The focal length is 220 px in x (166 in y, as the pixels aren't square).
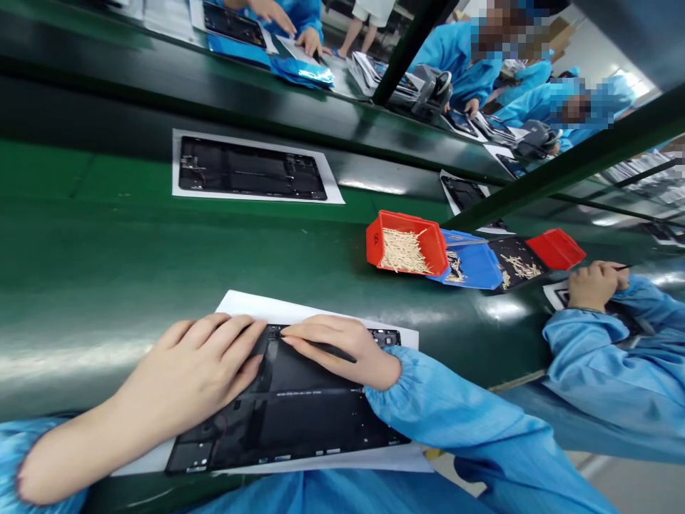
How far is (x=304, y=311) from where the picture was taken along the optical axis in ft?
0.95

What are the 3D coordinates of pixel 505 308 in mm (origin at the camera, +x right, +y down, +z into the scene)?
(336, 141, 453)

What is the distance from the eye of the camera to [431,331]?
1.162 feet

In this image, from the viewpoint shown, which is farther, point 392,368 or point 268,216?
point 268,216

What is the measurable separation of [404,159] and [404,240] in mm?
395

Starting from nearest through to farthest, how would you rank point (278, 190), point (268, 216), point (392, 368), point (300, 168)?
point (392, 368) → point (268, 216) → point (278, 190) → point (300, 168)

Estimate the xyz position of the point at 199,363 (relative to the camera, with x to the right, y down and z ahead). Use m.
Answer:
(-0.121, 0.120, 0.190)

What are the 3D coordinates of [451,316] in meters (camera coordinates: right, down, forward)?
(0.187, 0.136, 0.378)

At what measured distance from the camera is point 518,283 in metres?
0.49

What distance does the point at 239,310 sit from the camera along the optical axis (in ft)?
0.88

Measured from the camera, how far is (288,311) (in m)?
0.28

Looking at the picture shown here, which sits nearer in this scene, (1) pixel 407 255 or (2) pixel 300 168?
(1) pixel 407 255

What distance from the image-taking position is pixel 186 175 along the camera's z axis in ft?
1.17

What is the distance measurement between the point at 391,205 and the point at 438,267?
227mm

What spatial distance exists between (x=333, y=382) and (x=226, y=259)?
243 mm

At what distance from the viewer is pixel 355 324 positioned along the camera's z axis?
24.4 cm

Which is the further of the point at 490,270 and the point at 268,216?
the point at 490,270

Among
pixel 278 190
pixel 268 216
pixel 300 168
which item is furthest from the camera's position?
pixel 300 168

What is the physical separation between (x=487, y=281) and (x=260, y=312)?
390 millimetres

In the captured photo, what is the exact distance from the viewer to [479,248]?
1.440 ft

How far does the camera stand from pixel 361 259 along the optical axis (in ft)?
1.26

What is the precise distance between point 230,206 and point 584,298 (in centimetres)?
73.9

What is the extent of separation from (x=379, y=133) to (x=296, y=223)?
73.1 cm
